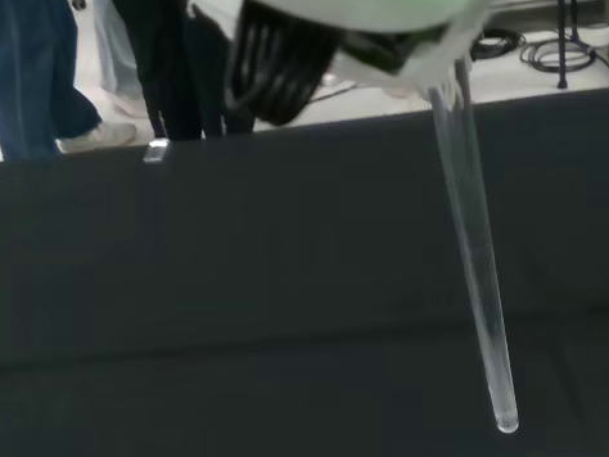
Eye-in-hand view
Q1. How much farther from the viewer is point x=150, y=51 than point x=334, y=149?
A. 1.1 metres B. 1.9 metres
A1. A.

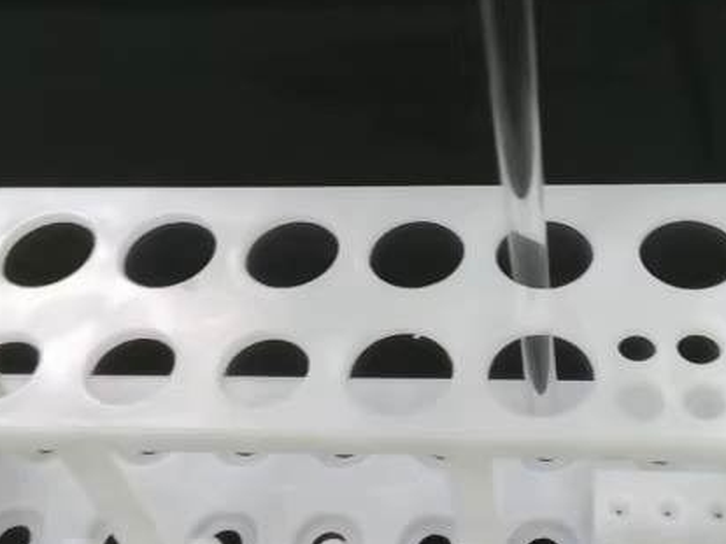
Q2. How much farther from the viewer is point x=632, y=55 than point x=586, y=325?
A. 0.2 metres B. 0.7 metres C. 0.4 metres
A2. A.

